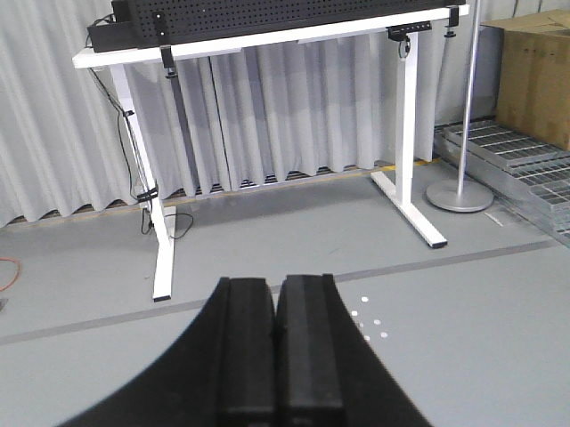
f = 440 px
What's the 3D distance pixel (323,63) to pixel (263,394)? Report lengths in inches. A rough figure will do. roughly 82 inches
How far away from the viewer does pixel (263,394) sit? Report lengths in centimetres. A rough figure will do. Close to 8 centimetres.
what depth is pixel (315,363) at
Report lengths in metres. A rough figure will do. Somewhere near 0.09 metres.
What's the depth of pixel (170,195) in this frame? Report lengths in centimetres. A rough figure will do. The depth is 222 centimetres.
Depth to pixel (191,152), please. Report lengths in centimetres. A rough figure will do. That's 212 centimetres.
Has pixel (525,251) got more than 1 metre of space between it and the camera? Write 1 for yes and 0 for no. 1
